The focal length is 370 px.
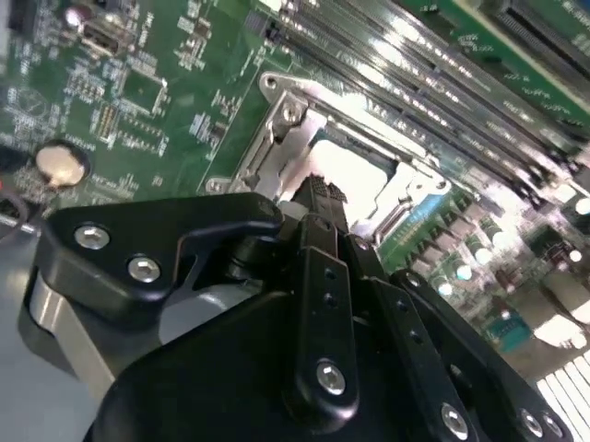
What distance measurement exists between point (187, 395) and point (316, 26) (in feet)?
0.430

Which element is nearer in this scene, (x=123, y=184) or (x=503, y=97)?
(x=503, y=97)

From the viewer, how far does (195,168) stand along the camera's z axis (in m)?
0.172

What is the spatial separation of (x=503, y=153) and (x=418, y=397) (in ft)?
0.456

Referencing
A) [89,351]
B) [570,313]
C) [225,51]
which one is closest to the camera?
[89,351]

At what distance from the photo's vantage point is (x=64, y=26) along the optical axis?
13.9cm

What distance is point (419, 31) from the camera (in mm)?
138

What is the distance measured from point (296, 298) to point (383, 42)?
109 mm

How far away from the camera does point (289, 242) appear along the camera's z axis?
0.385ft

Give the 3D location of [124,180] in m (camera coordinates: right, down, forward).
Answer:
(-0.081, -0.019, 0.175)

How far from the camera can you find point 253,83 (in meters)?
0.151

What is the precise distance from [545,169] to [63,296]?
191 mm

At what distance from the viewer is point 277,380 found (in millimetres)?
65

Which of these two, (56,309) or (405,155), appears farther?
(405,155)

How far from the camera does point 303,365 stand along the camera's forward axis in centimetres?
6.2

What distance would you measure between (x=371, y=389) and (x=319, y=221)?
0.207 ft

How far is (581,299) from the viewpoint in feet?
0.621

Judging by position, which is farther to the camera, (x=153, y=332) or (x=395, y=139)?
(x=395, y=139)

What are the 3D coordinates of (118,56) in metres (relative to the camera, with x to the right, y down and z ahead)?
(-0.070, -0.065, 0.145)

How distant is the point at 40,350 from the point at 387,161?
14.3 cm

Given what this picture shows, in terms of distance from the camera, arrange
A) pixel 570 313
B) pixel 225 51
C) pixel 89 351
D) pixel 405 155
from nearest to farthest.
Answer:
pixel 89 351 < pixel 225 51 < pixel 405 155 < pixel 570 313

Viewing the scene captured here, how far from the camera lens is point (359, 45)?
0.462 ft

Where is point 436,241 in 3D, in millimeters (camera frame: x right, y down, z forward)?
(75, 12, 190)
